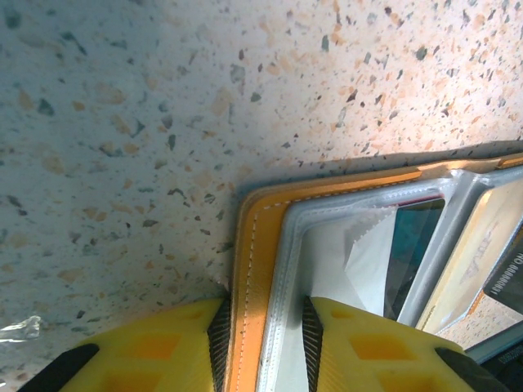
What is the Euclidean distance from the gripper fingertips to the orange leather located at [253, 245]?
28 mm.

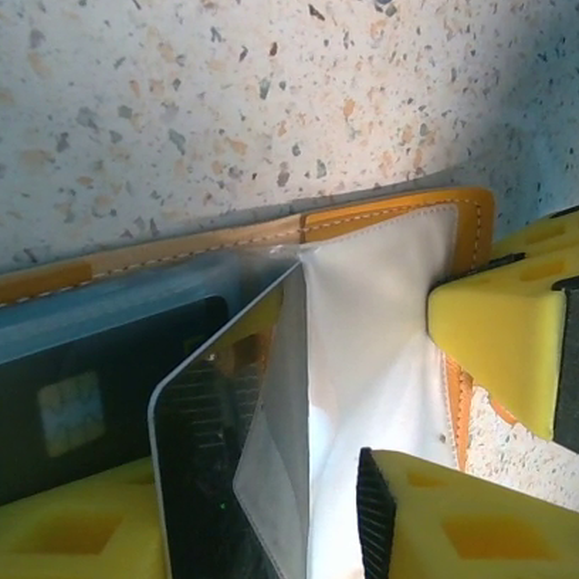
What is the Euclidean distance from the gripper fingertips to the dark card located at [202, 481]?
17 mm.

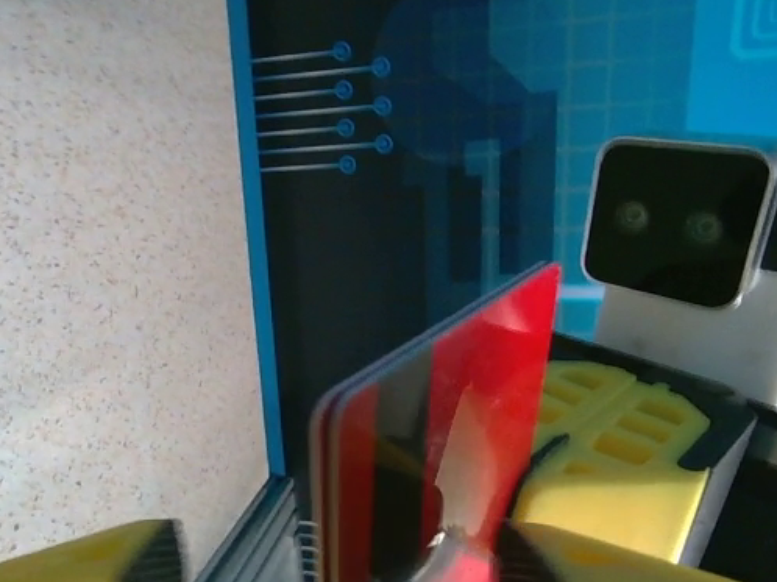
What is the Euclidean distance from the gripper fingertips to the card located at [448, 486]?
20 mm.

